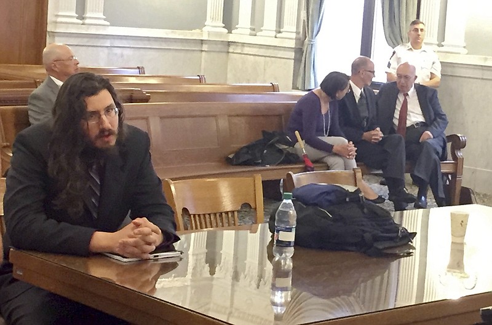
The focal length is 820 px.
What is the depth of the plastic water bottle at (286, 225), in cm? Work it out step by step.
Endpoints: (287, 192), (283, 256)
Actual span ≈ 21.1 cm
Span in the image = √((287 - 283)² + (256 - 192)²) = 64 px
Depth = focal length · actual span / span in the image = 820 · 21.1 / 64 = 270.3 cm
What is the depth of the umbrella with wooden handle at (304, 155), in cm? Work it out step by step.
Endpoints: (298, 131), (310, 171)
Actual span ≈ 32.1 cm
Span in the image = √((310 - 298)² + (171 - 131)²) = 42 px
Depth = focal length · actual span / span in the image = 820 · 32.1 / 42 = 626.7 cm
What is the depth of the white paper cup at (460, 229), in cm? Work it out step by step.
Endpoints: (459, 211), (459, 243)
Actual span ≈ 11.8 cm
Span in the image = 243 - 211 = 32 px
Depth = focal length · actual span / span in the image = 820 · 11.8 / 32 = 302.4 cm
